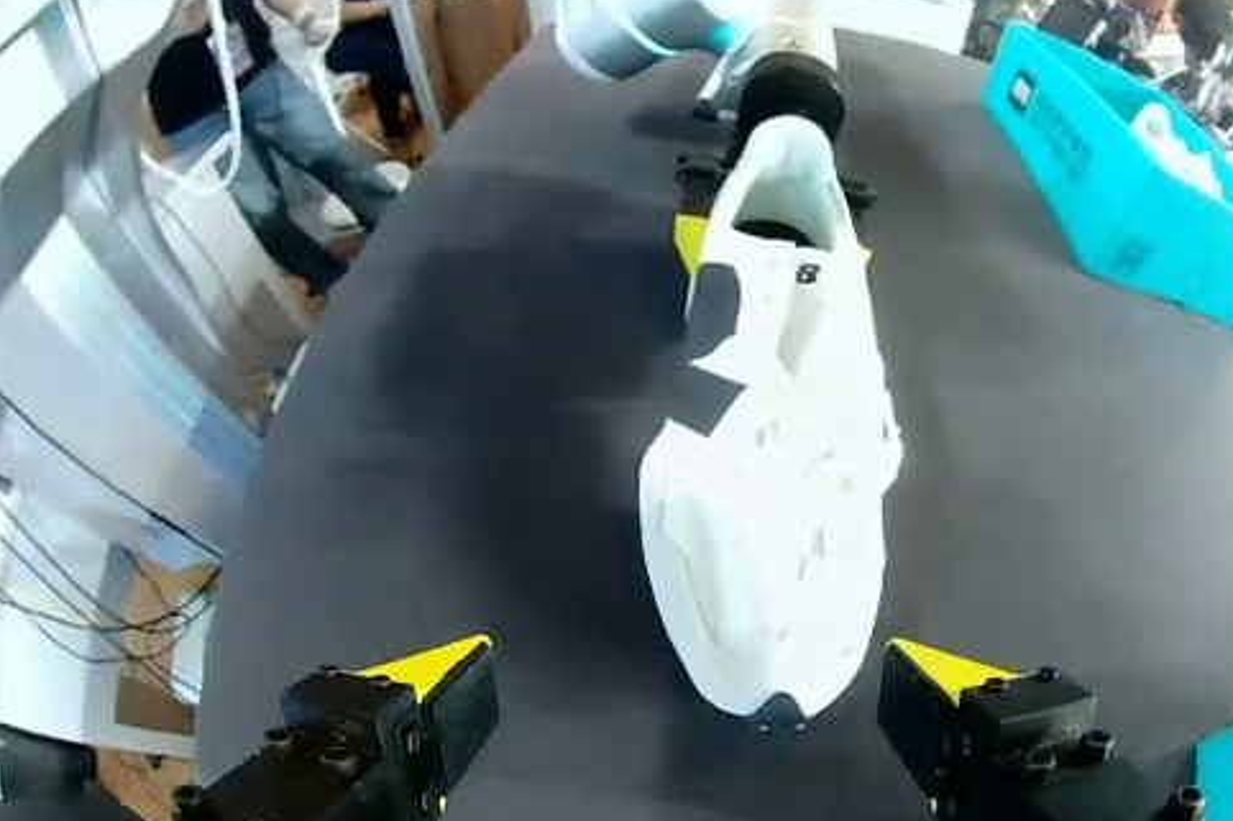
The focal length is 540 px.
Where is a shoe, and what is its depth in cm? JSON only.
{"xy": [768, 469], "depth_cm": 20.2}
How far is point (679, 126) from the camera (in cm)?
45.5
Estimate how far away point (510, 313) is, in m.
0.338
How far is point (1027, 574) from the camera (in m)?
0.258
